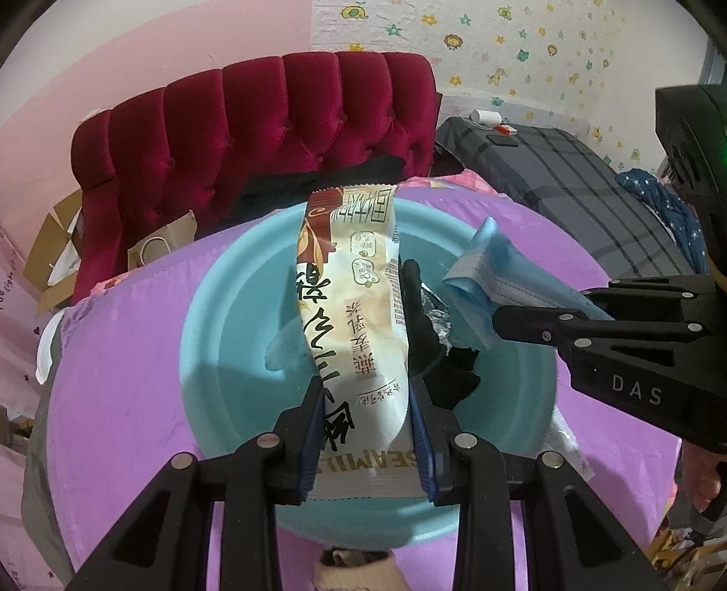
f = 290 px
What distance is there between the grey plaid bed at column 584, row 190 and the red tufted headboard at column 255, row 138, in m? Approximately 1.319 meters.
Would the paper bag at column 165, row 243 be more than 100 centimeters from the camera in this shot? no
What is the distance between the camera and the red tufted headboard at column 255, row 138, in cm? Close to 73.0 centimeters.
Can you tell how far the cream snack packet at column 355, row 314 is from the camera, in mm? The cream snack packet at column 355, row 314 sits about 123 millimeters away.
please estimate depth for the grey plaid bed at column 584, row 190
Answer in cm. Around 97.6 centimeters.
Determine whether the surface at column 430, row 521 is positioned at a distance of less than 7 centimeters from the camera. no
